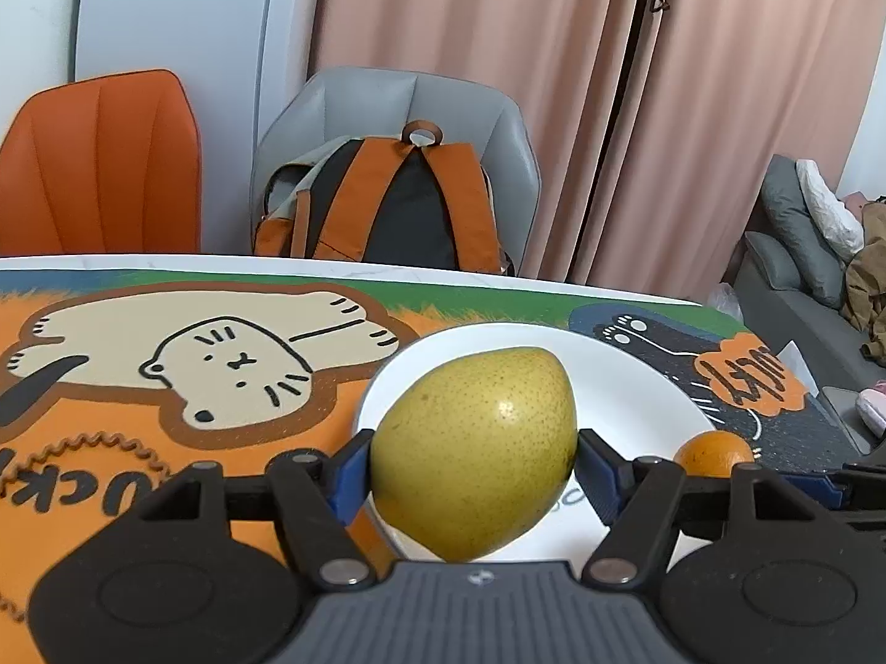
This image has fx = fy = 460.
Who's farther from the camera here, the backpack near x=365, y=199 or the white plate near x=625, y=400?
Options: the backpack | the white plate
the backpack
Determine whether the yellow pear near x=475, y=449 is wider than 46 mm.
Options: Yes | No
Yes
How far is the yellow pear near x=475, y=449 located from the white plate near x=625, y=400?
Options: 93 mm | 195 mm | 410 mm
195 mm
